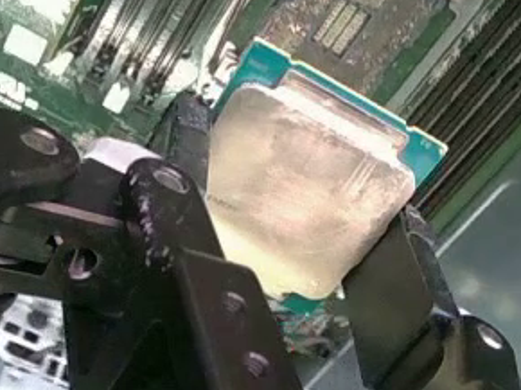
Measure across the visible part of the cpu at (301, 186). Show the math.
Physical size ~ 4.1 cm
Endpoints: (211, 134), (382, 233)
Size in the image = sqrt((382 - 211)**2 + (233 - 134)**2) = 198 px
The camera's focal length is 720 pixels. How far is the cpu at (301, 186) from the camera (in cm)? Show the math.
Depth = focal length * physical size / size in the image = 720 * 4.1 / 198 = 14.9 cm
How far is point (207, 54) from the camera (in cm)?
26.4
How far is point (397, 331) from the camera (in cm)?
13.3
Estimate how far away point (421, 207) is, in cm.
29.9
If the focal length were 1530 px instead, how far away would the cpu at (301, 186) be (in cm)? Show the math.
Depth = focal length * physical size / size in the image = 1530 * 4.1 / 198 = 31.7 cm
